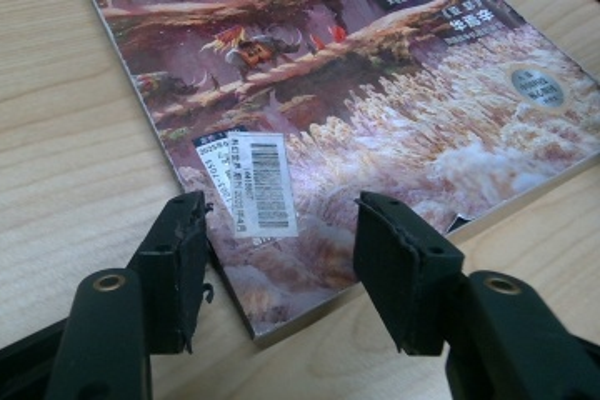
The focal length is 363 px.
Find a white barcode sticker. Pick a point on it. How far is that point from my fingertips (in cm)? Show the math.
Where the fingertips would meet: pixel (277, 224), depth: about 11.4 cm
White barcode sticker: pixel (269, 186), depth: about 10.9 cm
Ahead = object depth - fingertip depth = 10.9 - 11.4 = -0.5 cm
Right of the fingertips: about -0.3 cm
Down from the fingertips: about -1.2 cm
Distance = sqrt(ahead^2 + right^2 + down^2) = sqrt((-0.5)^2 + (-0.3)^2 + (-1.2)^2) = 1.3 cm
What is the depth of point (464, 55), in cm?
16.7
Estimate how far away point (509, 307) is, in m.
0.057
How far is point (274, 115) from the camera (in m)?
0.129
